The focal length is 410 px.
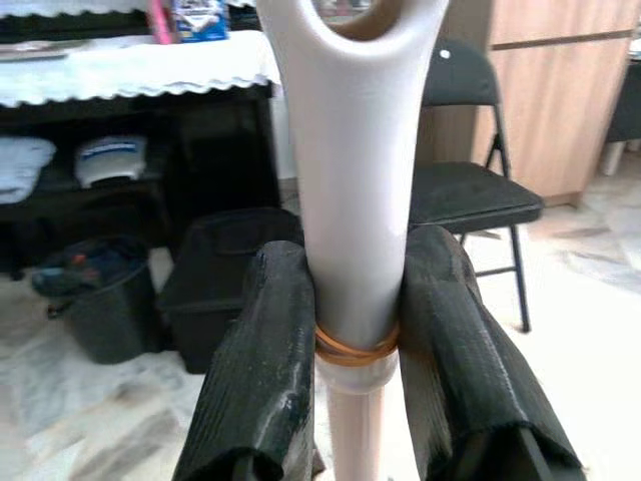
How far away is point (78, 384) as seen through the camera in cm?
109.8

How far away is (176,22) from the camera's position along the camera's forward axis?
1100 mm

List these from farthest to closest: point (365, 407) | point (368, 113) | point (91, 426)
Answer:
point (91, 426)
point (365, 407)
point (368, 113)

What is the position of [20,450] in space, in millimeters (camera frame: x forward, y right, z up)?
(958, -708, -499)

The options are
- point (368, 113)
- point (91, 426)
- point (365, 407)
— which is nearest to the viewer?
point (368, 113)

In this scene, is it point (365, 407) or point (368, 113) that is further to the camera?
point (365, 407)

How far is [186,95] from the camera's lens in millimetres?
1107

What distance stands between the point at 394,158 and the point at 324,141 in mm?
12

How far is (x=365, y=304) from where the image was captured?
82 millimetres

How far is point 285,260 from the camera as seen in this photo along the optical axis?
8.7 centimetres

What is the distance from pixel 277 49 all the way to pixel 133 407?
117.7cm

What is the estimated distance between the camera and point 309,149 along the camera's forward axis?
0.068m

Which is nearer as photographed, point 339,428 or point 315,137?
point 315,137

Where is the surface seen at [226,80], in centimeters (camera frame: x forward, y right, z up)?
(110.7, -26.2, 42.4)

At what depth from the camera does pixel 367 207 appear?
7.1cm

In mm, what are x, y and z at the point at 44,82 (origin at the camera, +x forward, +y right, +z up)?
(1026, -700, 387)

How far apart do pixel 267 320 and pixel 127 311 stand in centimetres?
114.4

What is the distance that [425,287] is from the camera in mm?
77

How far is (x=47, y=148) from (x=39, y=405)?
0.698m

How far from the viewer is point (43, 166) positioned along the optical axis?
45.18 inches

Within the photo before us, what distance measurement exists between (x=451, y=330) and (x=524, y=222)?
1.027 meters

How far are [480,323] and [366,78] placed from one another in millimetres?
42

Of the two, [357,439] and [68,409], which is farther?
[68,409]
